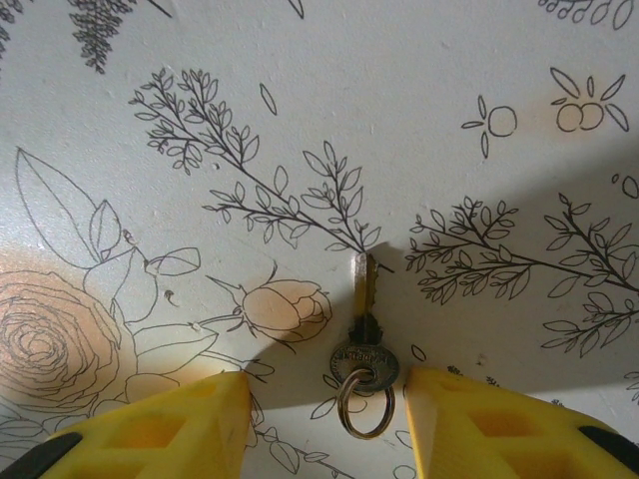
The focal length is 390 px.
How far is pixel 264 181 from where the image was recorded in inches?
3.00

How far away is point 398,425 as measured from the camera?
0.097 m

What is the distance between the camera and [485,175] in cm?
7.6

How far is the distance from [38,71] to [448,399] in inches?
3.77

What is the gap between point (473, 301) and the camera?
0.086 meters

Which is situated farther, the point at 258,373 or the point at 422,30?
the point at 258,373

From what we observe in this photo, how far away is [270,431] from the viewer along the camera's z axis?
9.7cm

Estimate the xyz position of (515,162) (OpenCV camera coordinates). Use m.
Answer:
(0.038, -0.015, 0.076)

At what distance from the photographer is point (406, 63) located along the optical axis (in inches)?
2.73

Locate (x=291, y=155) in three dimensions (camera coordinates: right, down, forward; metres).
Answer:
(-0.006, -0.016, 0.075)

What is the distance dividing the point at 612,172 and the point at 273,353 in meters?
0.081

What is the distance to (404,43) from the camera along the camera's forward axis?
0.068 metres

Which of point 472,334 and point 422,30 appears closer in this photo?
point 422,30

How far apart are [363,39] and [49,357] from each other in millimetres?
97

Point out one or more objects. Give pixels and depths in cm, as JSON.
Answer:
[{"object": "key", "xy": [363, 339], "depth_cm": 8.7}]

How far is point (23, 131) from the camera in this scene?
7.2 centimetres

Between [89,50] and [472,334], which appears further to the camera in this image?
[472,334]

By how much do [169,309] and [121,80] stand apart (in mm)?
47
